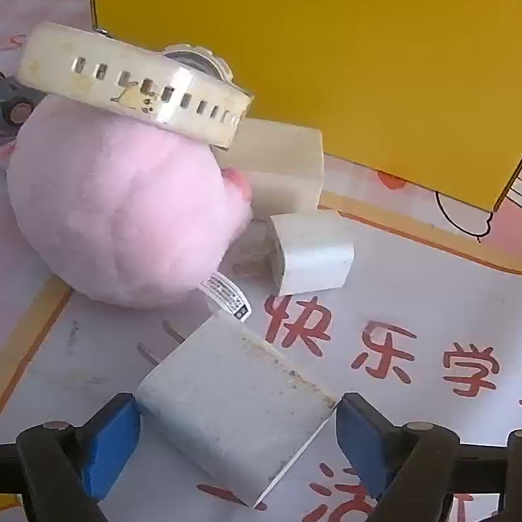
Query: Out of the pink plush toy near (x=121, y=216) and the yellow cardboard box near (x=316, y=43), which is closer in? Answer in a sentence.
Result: That would be the pink plush toy.
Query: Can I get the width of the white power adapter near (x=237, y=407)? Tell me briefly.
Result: 4.6 centimeters wide.
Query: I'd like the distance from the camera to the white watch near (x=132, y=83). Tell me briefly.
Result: 13.1 centimeters or so.
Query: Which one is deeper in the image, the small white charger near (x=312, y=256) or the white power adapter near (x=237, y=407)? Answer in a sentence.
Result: That's the small white charger.
